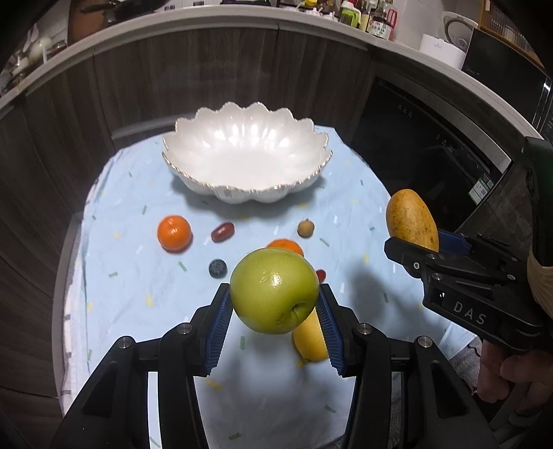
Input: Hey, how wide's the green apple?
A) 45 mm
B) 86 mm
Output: A
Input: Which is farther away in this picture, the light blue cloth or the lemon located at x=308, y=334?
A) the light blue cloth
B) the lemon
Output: A
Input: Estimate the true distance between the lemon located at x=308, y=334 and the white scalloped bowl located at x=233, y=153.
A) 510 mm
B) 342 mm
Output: B
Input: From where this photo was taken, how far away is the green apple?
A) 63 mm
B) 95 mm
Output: B
